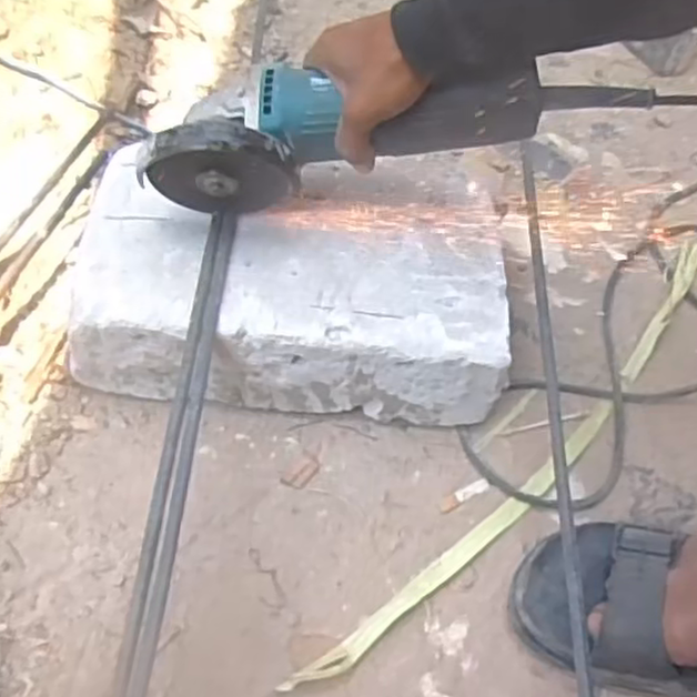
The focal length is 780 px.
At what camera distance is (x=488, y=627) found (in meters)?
0.523

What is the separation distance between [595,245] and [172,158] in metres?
0.434

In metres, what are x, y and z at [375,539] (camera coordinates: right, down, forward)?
(0.019, 0.136, 0.553)

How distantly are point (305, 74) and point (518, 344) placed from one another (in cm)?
29.7

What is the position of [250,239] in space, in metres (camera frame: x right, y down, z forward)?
(-0.075, -0.083, 0.586)

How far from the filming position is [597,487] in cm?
58.8

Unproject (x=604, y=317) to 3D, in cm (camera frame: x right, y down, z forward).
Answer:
(22.8, -2.7, 69.8)

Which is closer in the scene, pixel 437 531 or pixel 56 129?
pixel 437 531

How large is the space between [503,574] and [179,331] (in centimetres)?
28.1

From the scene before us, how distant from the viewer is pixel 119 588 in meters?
0.514

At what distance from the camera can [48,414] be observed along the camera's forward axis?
0.587m

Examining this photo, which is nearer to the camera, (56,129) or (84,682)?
(84,682)

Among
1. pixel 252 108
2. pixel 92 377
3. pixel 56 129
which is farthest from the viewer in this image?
pixel 56 129

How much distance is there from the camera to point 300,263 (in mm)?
576

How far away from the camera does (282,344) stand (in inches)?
21.16

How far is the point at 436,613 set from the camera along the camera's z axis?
0.522 metres

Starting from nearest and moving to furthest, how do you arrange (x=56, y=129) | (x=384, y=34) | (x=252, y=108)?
(x=384, y=34) < (x=252, y=108) < (x=56, y=129)

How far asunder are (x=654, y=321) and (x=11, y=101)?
65.5cm

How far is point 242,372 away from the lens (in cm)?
56.8

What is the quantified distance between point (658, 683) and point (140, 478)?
0.372 metres

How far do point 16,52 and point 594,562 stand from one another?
0.743 m

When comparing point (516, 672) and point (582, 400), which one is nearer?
point (516, 672)

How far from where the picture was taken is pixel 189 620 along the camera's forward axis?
504 millimetres
